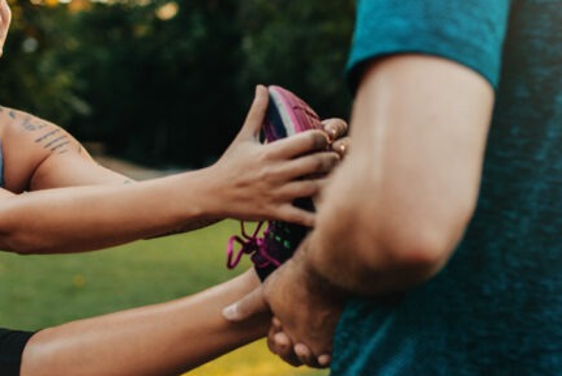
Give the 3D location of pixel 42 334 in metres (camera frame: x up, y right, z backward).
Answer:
(-0.35, -0.57, -2.44)

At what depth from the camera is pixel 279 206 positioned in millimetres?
1845

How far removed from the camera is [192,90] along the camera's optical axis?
43252 mm

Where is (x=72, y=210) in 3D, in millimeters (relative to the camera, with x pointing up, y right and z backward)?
(-48, -447, -2156)

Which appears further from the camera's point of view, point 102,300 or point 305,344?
point 102,300

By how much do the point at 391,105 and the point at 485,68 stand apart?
125 mm

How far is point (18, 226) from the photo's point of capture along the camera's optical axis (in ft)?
7.12

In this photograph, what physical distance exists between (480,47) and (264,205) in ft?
2.40

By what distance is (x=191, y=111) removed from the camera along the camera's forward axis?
43586 mm

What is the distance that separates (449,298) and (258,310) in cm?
79

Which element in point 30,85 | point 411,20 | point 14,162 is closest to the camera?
point 411,20

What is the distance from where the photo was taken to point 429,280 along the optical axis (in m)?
1.37

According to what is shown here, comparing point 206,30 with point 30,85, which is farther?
point 206,30

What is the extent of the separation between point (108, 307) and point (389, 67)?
33.9 ft

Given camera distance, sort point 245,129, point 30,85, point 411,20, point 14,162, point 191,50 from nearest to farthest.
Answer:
point 411,20, point 245,129, point 14,162, point 30,85, point 191,50

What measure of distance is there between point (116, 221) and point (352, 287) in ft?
2.85

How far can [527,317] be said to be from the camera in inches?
53.0

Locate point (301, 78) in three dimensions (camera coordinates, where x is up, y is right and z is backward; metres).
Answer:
(4.06, 0.78, -36.82)

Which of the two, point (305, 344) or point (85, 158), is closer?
point (305, 344)

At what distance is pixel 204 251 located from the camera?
18034 millimetres

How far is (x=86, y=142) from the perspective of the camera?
4192 centimetres

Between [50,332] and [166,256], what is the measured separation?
47.9 feet

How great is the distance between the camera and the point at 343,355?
1467mm
